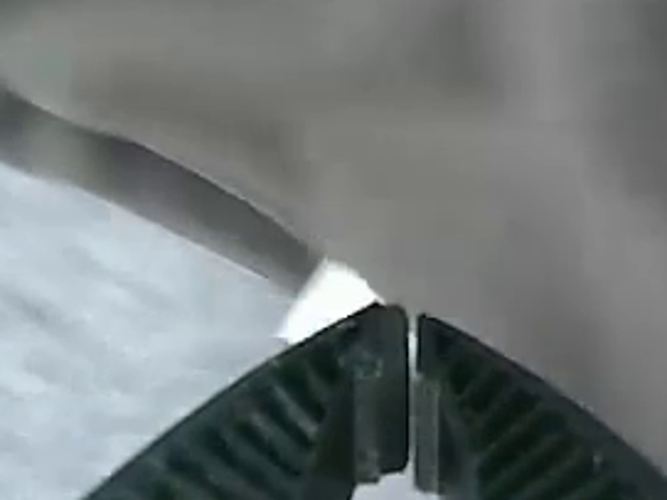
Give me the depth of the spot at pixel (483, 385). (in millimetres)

Maybe 120 millimetres.

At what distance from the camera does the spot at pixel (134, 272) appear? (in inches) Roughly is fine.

The spot at pixel (134, 272) sits about 8 inches away.

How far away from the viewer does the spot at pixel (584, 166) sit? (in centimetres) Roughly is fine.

About 16 centimetres.

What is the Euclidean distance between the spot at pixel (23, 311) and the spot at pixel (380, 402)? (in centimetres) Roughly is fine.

They're about 10 centimetres apart.

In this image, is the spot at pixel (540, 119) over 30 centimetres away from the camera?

Nope.

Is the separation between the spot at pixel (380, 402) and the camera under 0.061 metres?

Nope.

